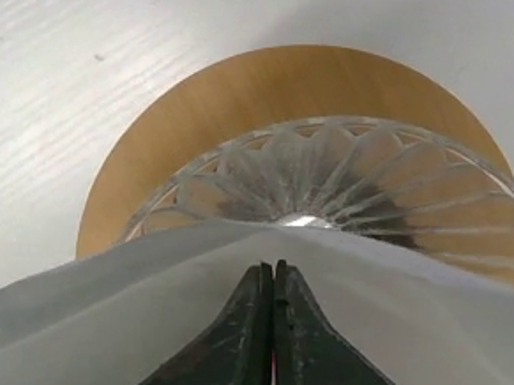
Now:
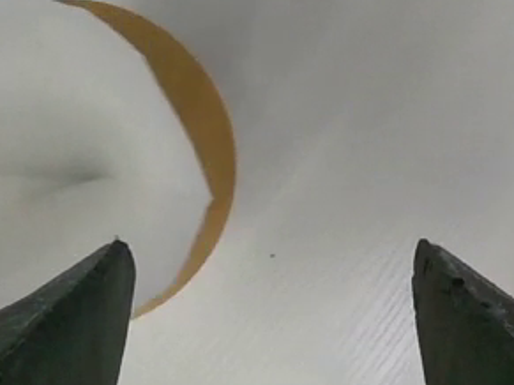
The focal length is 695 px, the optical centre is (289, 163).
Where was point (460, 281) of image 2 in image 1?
on the gripper
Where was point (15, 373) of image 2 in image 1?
on the gripper
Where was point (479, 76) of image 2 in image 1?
out of view
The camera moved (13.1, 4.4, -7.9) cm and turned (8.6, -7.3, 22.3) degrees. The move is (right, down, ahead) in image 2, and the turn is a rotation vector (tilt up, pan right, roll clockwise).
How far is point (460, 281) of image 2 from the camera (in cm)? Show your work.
In image 1: it moves with the camera, so can't triangulate
Estimated depth ≈ 11.6 cm
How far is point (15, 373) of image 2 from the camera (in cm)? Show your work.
In image 1: it moves with the camera, so can't triangulate
Estimated depth ≈ 8.3 cm
